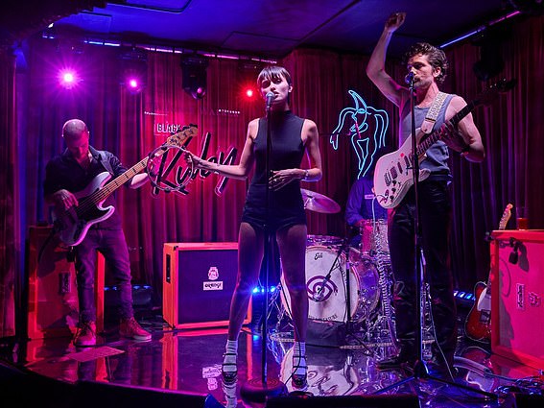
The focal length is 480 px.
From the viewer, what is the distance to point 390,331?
183 inches

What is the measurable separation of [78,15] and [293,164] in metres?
4.14

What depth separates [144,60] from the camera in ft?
20.8

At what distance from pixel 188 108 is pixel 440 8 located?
11.7ft

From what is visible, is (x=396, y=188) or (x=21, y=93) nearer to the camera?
(x=396, y=188)

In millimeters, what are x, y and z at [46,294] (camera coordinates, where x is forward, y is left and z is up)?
(5053, 2328, -932)

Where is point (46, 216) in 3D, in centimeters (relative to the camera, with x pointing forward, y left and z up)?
(609, 281, -16)

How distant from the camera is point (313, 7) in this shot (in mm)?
5714

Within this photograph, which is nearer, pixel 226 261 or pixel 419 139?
pixel 419 139

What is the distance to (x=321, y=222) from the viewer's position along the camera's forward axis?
7198mm

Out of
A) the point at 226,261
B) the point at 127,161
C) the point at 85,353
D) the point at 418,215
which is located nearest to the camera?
the point at 418,215

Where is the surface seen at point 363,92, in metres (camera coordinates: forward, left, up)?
(7.48, -1.41, 1.72)

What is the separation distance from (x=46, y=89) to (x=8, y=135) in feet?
5.45

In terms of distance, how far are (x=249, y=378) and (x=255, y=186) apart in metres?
1.37

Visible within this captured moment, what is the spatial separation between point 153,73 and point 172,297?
323 cm

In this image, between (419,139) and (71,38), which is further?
(71,38)

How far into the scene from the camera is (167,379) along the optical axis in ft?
11.5

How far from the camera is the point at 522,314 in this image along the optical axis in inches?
156

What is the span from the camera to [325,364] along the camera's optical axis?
3.89 metres

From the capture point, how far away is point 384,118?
24.9 ft

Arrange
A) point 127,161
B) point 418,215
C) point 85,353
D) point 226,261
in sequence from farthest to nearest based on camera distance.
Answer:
point 127,161 > point 226,261 > point 85,353 > point 418,215

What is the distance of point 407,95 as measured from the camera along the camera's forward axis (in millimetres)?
3564

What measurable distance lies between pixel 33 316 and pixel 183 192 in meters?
2.34
